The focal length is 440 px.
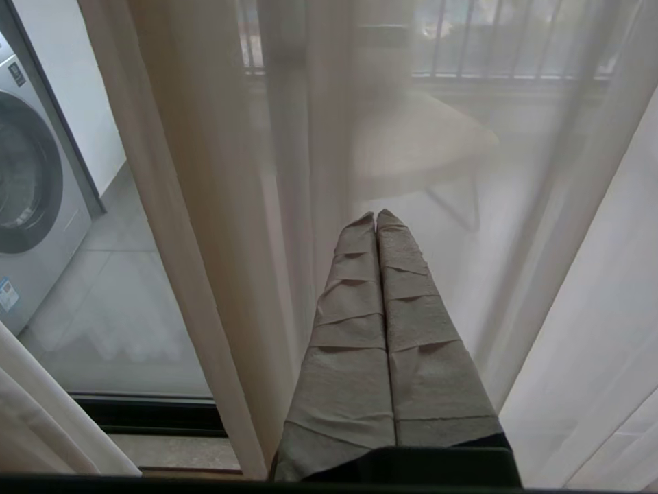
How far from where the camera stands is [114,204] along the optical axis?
1.568 m

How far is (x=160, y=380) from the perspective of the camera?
110.8cm

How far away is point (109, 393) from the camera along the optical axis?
1092mm

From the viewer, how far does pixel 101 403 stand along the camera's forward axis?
3.481ft
